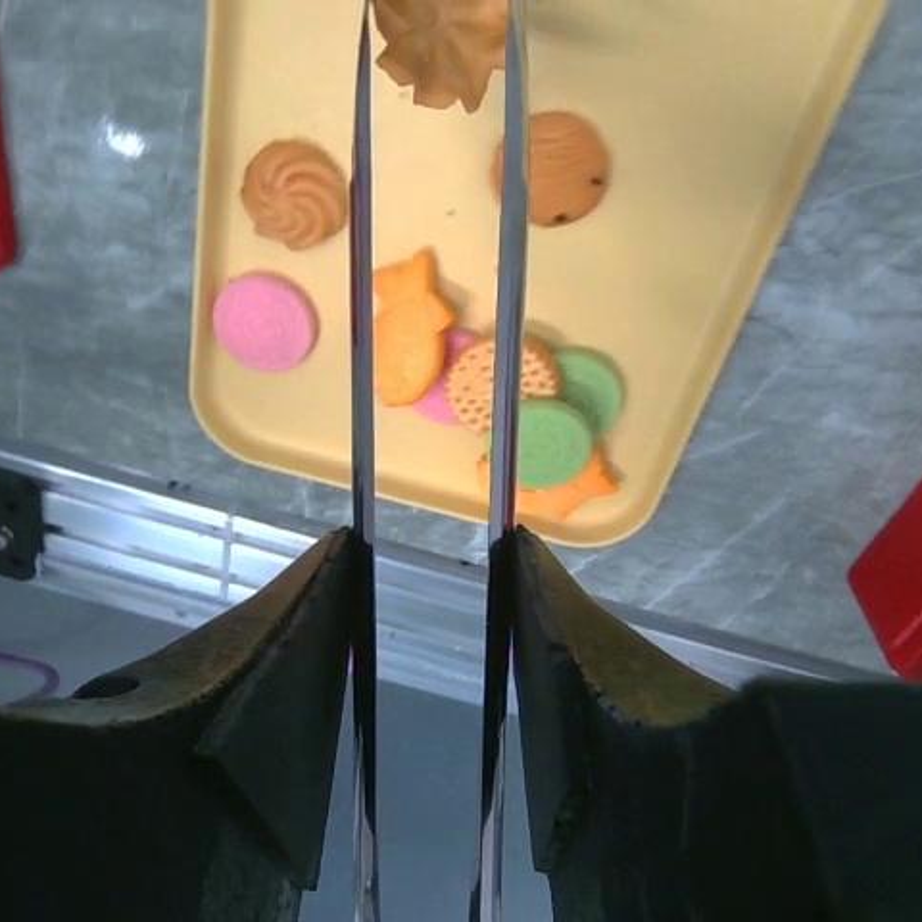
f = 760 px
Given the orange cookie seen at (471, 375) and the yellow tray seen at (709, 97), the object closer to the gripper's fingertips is the orange cookie.
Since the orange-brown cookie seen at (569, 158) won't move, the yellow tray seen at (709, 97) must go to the left in the image to meet it.
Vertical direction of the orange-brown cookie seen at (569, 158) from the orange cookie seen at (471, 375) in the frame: up
